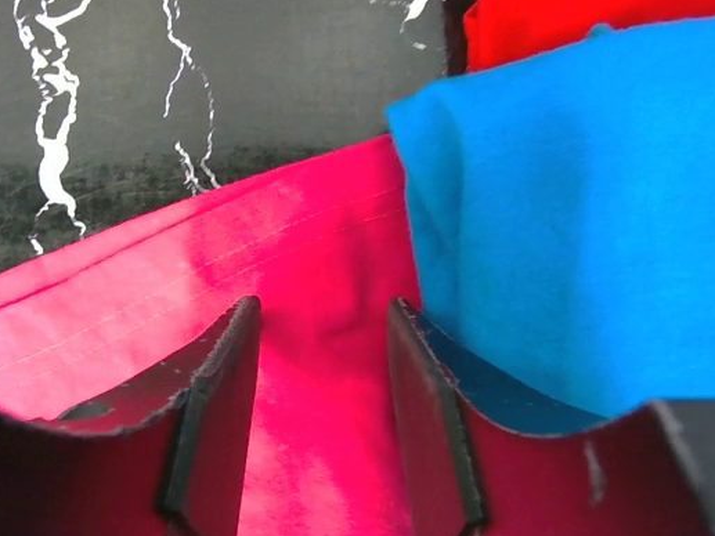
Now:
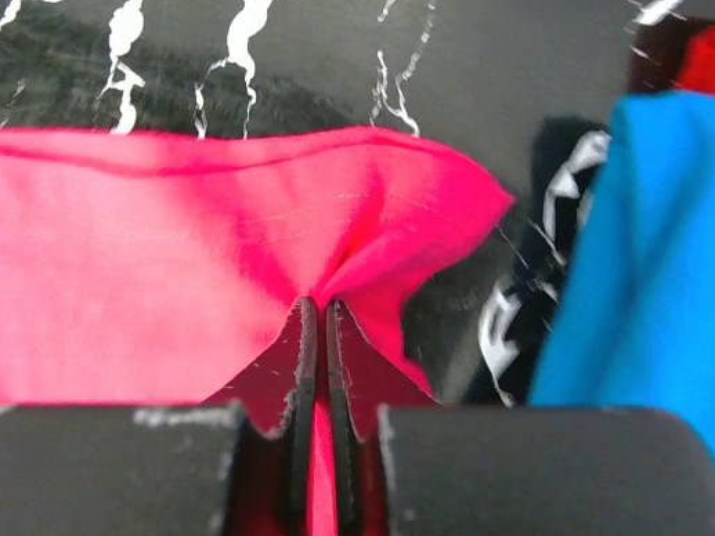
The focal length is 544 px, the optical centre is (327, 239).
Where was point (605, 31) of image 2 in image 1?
[376, 40]
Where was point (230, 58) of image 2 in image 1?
[50, 201]
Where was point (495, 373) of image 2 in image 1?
hidden
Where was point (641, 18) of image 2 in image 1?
[406, 15]
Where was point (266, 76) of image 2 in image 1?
[86, 204]
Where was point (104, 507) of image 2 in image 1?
on the gripper
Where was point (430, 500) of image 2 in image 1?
on the gripper
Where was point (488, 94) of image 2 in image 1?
[290, 142]
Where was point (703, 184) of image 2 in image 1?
[460, 171]
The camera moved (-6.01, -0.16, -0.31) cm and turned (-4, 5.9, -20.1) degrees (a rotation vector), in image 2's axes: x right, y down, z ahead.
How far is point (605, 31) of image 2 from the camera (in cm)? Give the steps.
Same point in image 1: (376, 40)
Lens distortion: small
Corrected for the turn = (376, 40) rotated by (4, -5.9, 20.1) degrees = (395, 19)
Shift in x = 395 - 605 = -210 px
Pixels from centre = 395 - 327 = 68 px
Depth = (focal length × move right - pixels from centre × move ahead) / shift = (544 × (-6.01) - 68 × (-0.31)) / (-210) = (-3269.44 - (-21.08)) / (-210) = -3248.36 / (-210) = 15.5 cm
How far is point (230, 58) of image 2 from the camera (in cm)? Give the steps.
Same point in image 1: (50, 201)
Lens distortion: small
Corrected for the turn = (50, 201) rotated by (4, -5.9, 20.1) degrees = (12, 50)
Shift in x = 12 - 230 = -218 px
Pixels from centre = 12 - 327 = -315 px
Depth = (focal length × move right - pixels from centre × move ahead) / shift = (544 × (-6.01) - (-315) × (-0.31)) / (-218) = (-3269.44 - 97.65) / (-218) = -3367.09 / (-218) = 15.4 cm
